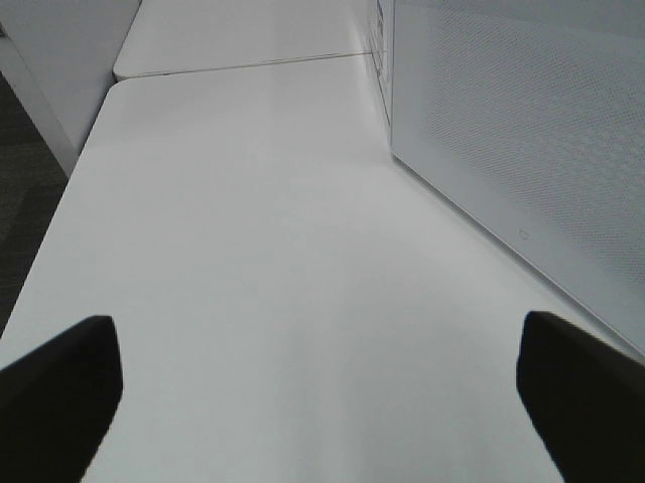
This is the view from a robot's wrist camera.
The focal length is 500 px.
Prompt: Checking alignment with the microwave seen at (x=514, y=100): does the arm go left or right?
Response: Right

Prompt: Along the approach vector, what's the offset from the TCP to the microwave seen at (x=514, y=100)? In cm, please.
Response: ~25.6 cm

